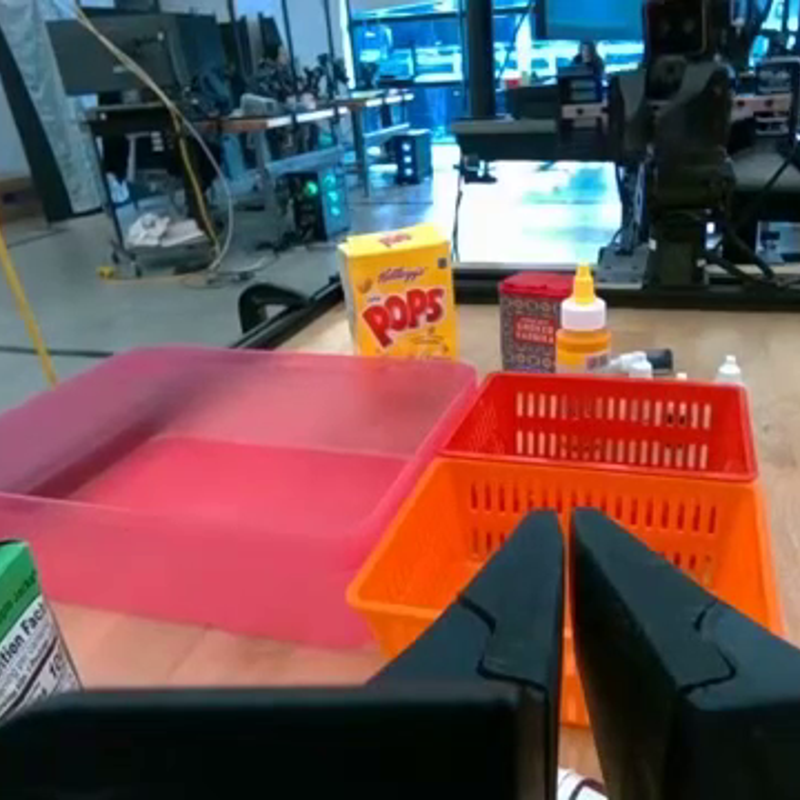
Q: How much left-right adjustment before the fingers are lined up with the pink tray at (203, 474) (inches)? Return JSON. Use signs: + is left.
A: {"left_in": 7.8}
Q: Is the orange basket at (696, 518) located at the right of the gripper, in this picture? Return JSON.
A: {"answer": true}
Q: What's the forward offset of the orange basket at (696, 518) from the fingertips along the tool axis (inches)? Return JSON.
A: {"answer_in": 7.5}
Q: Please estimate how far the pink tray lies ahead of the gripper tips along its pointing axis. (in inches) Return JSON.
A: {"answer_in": 12.6}
